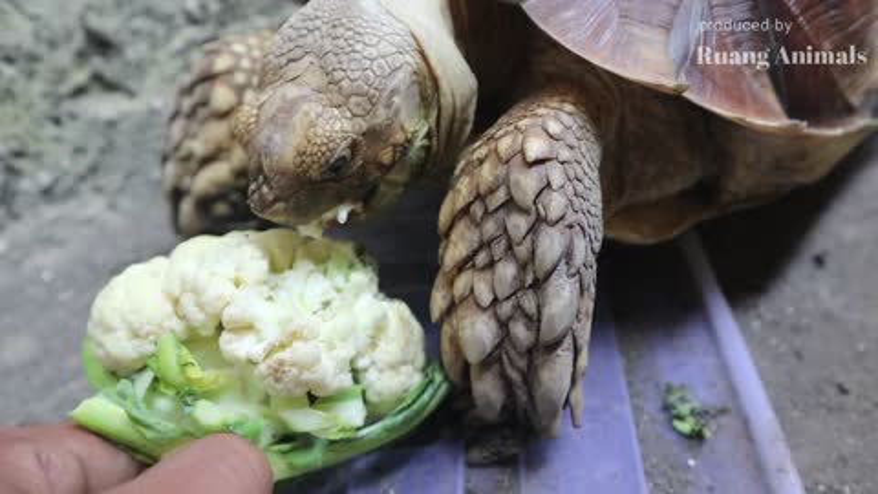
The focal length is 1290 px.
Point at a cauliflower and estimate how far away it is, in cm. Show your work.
Location: (255, 350)
Edge pixels: (86, 343), (438, 368)
Size in the image = sqrt((438 - 86)^2 + (368 - 343)^2) = 353 px
Real size: about 11.0 cm
Distance from the camera = focal length * real size / size in the image = 1290 * 11.0 / 353 = 40.2 cm
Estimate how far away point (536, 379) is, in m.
0.409
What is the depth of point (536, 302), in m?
0.404
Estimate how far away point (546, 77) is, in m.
0.473
